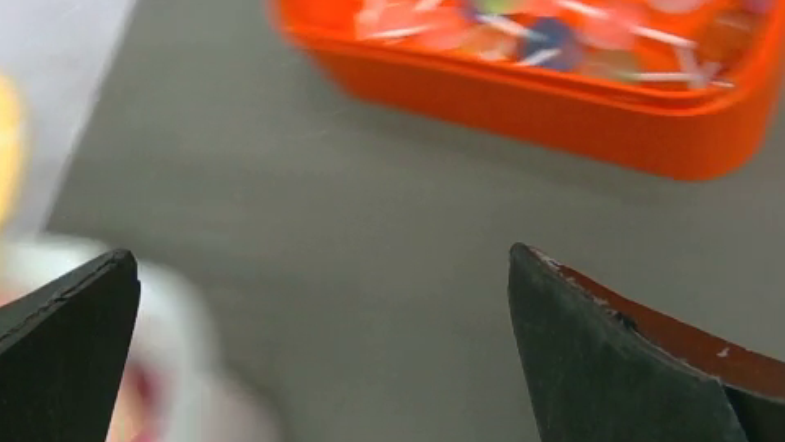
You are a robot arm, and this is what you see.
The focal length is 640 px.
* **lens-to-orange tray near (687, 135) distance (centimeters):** 19.0
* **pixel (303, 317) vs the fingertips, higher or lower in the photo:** lower
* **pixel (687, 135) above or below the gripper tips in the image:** above
